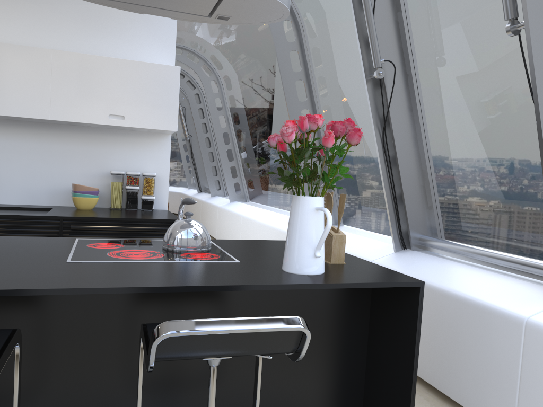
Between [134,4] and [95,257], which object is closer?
[95,257]

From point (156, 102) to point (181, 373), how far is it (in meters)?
2.47

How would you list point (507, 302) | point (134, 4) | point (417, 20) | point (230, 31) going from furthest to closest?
point (230, 31) > point (417, 20) > point (507, 302) > point (134, 4)

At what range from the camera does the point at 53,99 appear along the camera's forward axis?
11.4ft

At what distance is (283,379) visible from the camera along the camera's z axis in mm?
1927

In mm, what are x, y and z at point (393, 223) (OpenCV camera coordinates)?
(897, 150, 3452)

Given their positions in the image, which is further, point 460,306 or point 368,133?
point 368,133

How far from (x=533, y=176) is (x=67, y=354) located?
2.42 meters

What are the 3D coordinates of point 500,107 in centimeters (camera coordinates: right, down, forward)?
(129, -54, 264)

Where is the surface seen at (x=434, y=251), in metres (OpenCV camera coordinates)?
(1.14, 0.34, 3.30)

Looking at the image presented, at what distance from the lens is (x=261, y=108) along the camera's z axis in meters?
6.42

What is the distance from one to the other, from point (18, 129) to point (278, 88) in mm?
2968

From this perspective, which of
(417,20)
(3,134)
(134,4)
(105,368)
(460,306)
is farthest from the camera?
(3,134)

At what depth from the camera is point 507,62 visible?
253cm

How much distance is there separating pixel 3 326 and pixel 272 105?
4.81 metres

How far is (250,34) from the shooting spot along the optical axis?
586cm

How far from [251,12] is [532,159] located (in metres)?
1.67

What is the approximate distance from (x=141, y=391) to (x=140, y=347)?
0.14 metres

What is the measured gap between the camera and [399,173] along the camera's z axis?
3.35 m

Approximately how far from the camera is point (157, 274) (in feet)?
5.15

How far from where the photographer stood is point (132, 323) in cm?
171

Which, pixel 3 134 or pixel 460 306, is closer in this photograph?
pixel 460 306

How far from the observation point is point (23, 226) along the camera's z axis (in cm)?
305
